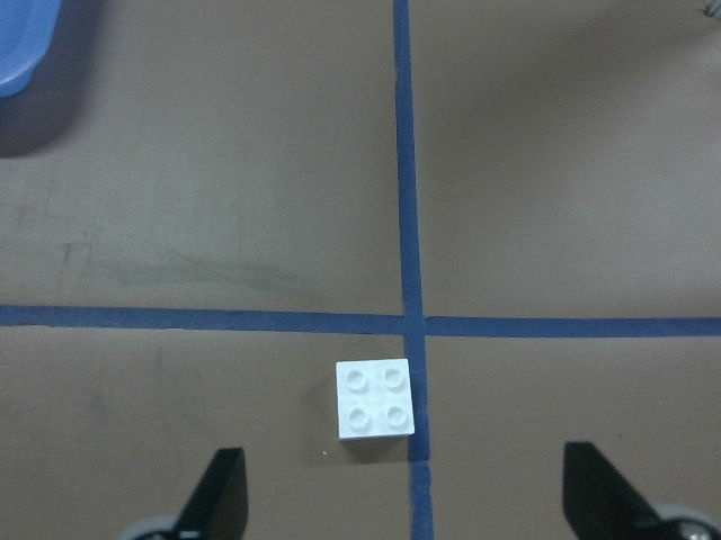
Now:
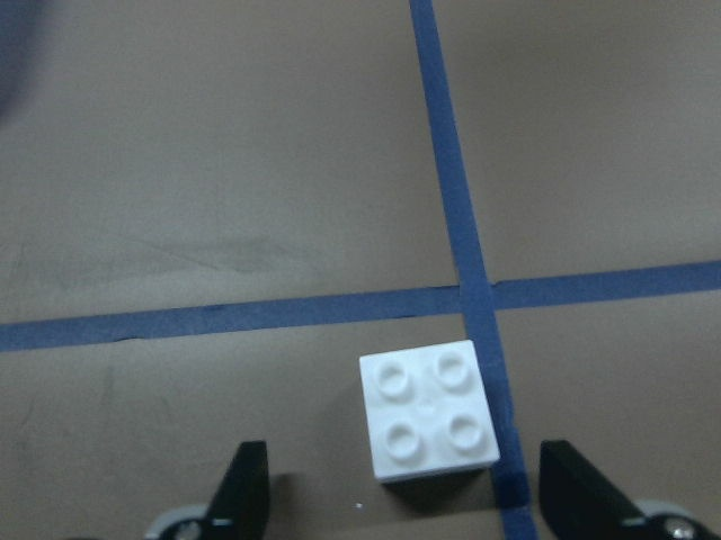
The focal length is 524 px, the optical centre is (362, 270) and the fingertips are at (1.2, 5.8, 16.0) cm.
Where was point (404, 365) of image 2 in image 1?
[364, 371]
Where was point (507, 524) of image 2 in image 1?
[413, 471]
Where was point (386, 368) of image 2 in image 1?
[353, 372]
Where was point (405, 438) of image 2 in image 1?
[360, 416]
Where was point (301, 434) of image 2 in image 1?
[291, 405]
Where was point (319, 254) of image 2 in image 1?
[311, 281]
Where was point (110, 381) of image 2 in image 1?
[159, 357]
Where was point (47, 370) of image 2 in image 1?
[113, 344]
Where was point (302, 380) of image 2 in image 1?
[293, 370]
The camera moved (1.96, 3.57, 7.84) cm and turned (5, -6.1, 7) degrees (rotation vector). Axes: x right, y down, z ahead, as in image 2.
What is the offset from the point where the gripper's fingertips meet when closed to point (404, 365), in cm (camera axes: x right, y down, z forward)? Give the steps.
Same point in image 1: (364, 371)
Lens distortion: small
Corrected for the turn = (364, 371) rotated by (-5, 6.1, -7) degrees = (436, 416)
Shift in y = 416 - 365 = 51 px
Pixels from centre = 416 - 270 = 146 px
Depth = (focal length * move down - pixels from centre * move ahead) / shift = (524 * 3.57 - 146 * 7.84) / 51 = (1870.68 - 1144.64) / 51 = 726.04 / 51 = 14.2 cm
Right of the camera = (x - centre x) * depth / focal length = (404 - 362) * 14.2 / 524 = 1.1 cm
Down from the camera = (y - centre y) * depth / focal length = (365 - 270) * 14.2 / 524 = 2.6 cm
Offset = (right, down, depth) - fingertips = (1.1, 2.6, 14.2) - (1.2, 5.8, 16.0) = (-0.1, -3.2, -1.8) cm
Would the fingertips close on that exact spot? no
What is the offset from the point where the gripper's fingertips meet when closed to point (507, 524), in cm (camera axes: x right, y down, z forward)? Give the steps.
Same point in image 1: (413, 471)
Lens distortion: small
Corrected for the turn = (413, 471) rotated by (-5, 6.1, -7) degrees = (502, 518)
Shift in y = 518 - 524 = -6 px, too small to triangulate
Estimated depth: about 14.2 cm
Right of the camera = (x - centre x) * depth / focal length = (507 - 362) * 14.2 / 524 = 3.9 cm
Down from the camera = (y - centre y) * depth / focal length = (524 - 270) * 14.2 / 524 = 6.9 cm
Offset = (right, down, depth) - fingertips = (3.9, 6.9, 14.2) - (1.2, 5.8, 16.0) = (2.7, 1.1, -1.8) cm
Would the fingertips close on that exact spot? maybe
